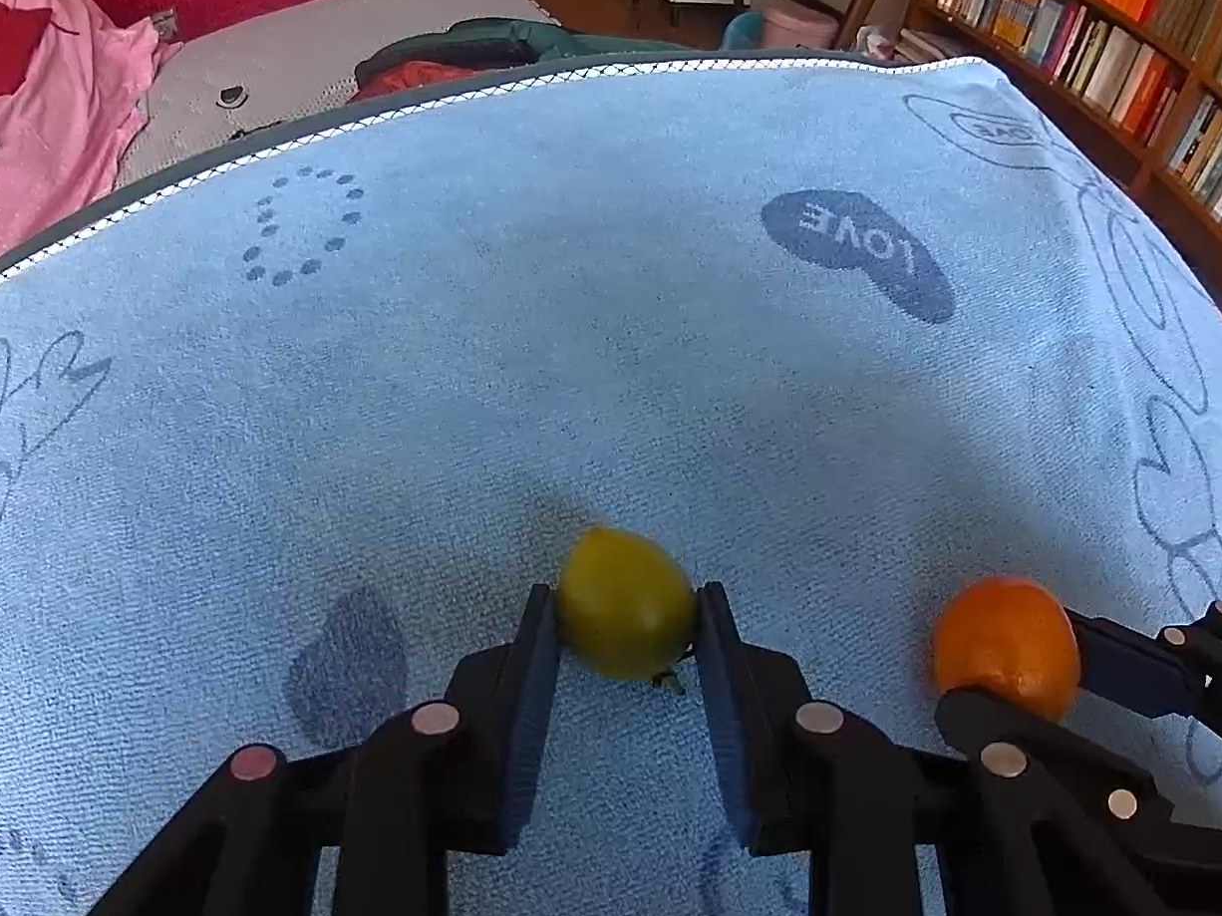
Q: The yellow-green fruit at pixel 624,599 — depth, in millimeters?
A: About 109mm from the camera.
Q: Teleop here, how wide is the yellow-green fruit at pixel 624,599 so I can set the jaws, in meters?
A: Close to 0.028m.
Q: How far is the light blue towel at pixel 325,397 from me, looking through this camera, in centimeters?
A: The light blue towel at pixel 325,397 sits about 15.4cm away.
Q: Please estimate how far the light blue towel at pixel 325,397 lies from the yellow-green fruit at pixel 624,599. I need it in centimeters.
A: Somewhere around 10.2cm.
